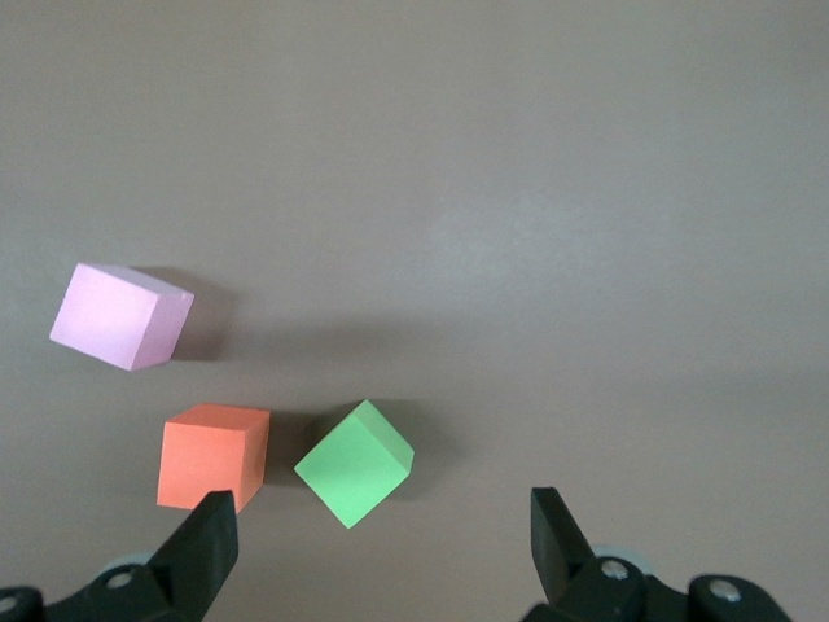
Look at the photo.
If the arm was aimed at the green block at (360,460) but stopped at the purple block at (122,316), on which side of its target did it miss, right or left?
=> left
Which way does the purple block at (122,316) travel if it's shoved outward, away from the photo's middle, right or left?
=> left
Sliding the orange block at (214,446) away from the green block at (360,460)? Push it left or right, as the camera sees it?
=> left
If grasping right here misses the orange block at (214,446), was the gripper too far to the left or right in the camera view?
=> right
